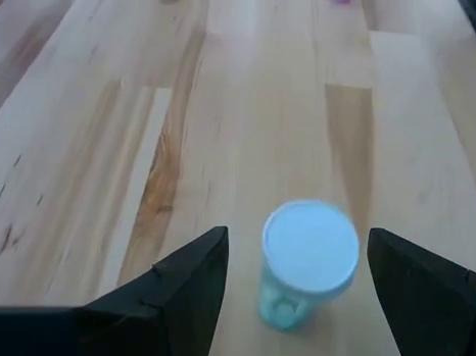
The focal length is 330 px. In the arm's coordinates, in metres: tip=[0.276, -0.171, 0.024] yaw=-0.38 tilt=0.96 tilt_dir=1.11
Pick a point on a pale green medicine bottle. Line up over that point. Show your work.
Pale green medicine bottle: at (308, 264)
Spot straight below the gripper: (305, 243)
Offset right in the image ~ -0.003 m
Offset up in the image ~ -0.015 m
Image right, in the arm's axes = (cos(yaw), sin(yaw)) = (cos(-0.38), sin(-0.38)) = (0.929, -0.371)
Image up, in the arm's axes = (-sin(yaw), cos(yaw)) = (0.371, 0.929)
Move = offset right * image right + offset up * image up = -0.003 * (0.929, -0.371) + (-0.015) * (0.371, 0.929) = (-0.008, -0.013) m
Target = tip + move = (0.276, -0.171) + (-0.008, -0.013) = (0.268, -0.184) m
Length of the move = sqrt((-0.008)**2 + (-0.013)**2) = 0.015 m
Lined up already (within 0.02 m)? 0.015 < 0.02, so yes
